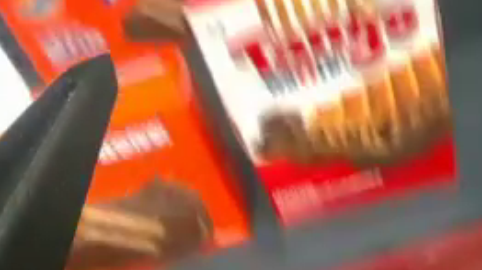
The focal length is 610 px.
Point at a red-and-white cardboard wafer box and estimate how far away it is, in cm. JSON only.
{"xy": [311, 6], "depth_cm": 22.2}
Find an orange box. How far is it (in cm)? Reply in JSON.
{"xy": [164, 212], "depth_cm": 27.1}
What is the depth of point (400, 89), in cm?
25.4
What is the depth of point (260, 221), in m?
0.301
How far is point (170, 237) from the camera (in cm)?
28.1
